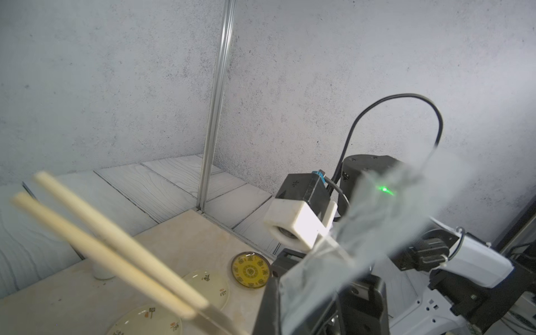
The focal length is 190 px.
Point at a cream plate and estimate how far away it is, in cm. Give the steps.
Pixel: (207, 282)
Edge pixels: (195, 271), (228, 299)
Size in pixels = sqrt((228 - 195)**2 + (299 - 271)**2) = 43 px
True size ~ 13.3 cm
Distance = focal length * true size / size in pixels = 190 * 13.3 / 43 = 58.8 cm
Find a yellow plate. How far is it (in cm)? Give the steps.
Pixel: (250, 265)
Edge pixels: (242, 284), (258, 254)
Size in pixels = sqrt((258 - 242)**2 + (284 - 254)**2) = 34 px
True size ~ 12.2 cm
Distance = focal length * true size / size in pixels = 190 * 12.2 / 34 = 68.2 cm
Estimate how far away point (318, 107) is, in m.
0.626
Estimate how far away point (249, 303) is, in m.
0.571
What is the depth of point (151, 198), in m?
0.684
